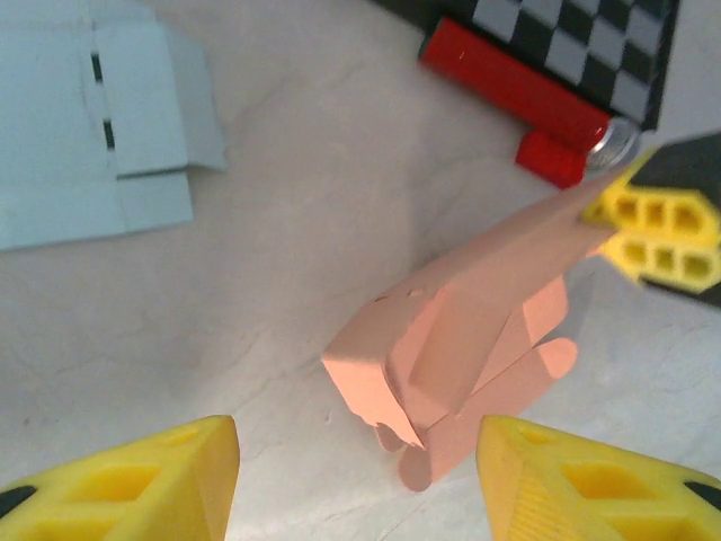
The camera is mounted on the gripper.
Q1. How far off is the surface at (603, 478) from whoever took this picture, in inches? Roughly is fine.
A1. 3 in

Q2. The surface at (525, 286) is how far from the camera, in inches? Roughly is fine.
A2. 7 in

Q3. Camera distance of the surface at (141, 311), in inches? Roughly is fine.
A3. 12 in

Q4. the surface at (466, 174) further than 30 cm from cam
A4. yes

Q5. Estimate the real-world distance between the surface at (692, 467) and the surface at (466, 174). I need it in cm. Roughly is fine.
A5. 38 cm

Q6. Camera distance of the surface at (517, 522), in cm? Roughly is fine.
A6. 7 cm

